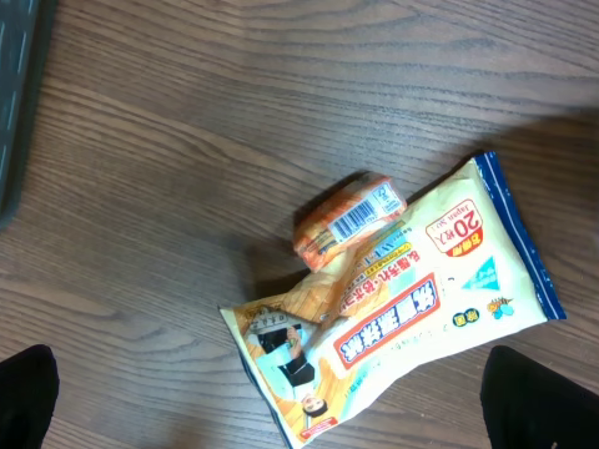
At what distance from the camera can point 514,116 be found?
0.981 ft

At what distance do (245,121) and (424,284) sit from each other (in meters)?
0.171

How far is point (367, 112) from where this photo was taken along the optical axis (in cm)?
29.6

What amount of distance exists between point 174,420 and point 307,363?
15.7cm

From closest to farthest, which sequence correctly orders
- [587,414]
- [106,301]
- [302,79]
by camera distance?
[587,414] → [302,79] → [106,301]

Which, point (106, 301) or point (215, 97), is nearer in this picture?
point (215, 97)

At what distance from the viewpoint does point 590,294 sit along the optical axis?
325 mm

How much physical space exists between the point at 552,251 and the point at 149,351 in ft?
1.067

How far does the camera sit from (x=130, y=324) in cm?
32.4

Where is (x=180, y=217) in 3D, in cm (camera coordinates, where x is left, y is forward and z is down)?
(9.3, 30.7, -0.5)

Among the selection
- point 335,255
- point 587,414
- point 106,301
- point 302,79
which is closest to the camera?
point 587,414

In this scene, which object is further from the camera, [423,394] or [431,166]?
[423,394]

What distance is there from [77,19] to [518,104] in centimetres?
32.0

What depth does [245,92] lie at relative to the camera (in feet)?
0.955

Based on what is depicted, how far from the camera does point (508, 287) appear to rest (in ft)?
1.004

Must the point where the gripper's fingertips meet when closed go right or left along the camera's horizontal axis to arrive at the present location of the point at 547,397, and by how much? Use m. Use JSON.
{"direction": "right", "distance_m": 0.052}

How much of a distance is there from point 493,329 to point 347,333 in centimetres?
12.4

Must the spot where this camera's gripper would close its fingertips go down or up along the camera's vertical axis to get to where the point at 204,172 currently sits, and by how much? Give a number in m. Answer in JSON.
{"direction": "up", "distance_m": 0.073}

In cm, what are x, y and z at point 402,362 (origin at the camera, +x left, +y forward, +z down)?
(-7.9, 32.2, 10.7)

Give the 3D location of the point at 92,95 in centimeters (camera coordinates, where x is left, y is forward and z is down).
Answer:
(15.4, 28.8, -9.6)

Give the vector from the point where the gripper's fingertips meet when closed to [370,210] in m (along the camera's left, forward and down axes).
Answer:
(-0.052, 0.159, -0.043)

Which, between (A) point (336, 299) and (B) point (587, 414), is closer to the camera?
(B) point (587, 414)

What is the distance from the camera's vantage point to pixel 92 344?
32.7cm

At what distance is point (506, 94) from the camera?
29.6 cm

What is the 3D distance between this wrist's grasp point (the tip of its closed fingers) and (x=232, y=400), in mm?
274

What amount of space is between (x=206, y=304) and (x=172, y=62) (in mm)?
186

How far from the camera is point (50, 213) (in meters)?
0.304
